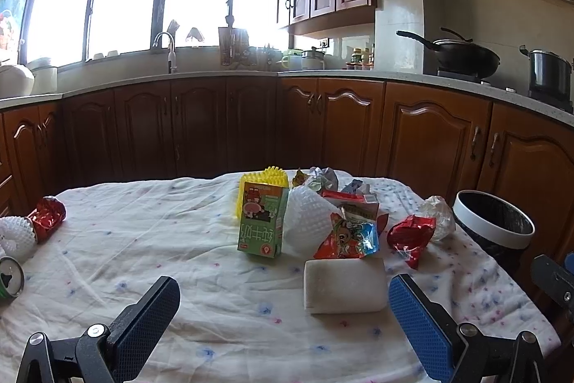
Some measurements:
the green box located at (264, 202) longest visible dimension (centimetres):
8
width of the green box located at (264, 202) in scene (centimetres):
5
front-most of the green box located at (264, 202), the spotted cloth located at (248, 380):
spotted cloth
